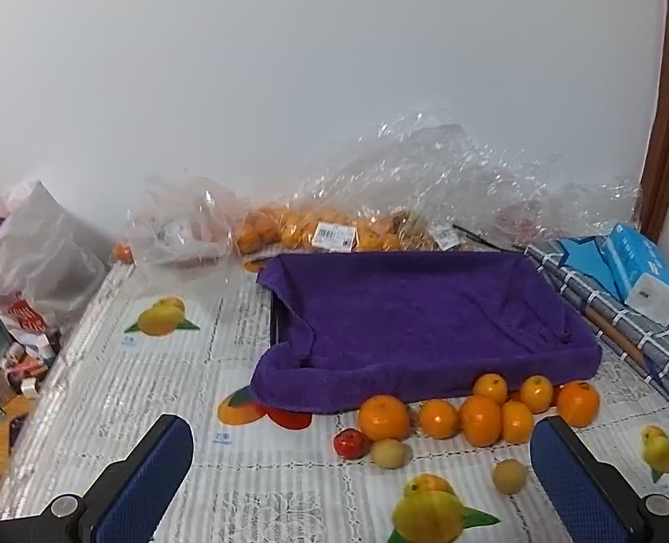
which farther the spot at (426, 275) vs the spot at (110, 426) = spot at (426, 275)
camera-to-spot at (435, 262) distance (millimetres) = 510
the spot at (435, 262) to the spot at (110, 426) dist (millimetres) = 416
